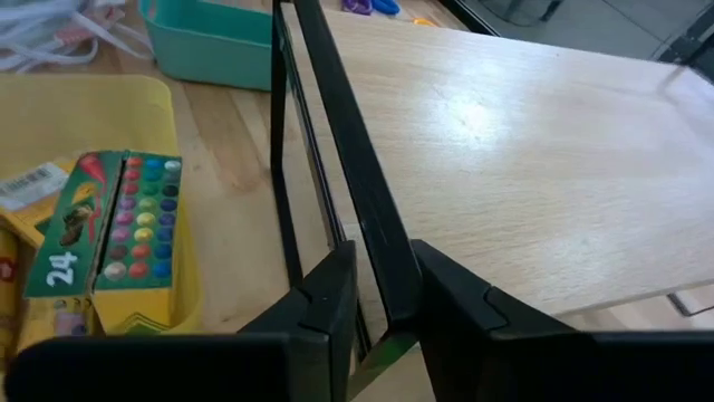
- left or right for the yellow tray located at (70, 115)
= left
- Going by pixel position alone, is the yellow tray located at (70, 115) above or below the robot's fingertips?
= Above
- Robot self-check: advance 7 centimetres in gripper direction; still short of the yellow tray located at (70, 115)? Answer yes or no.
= Yes
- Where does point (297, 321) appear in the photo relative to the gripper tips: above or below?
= Below
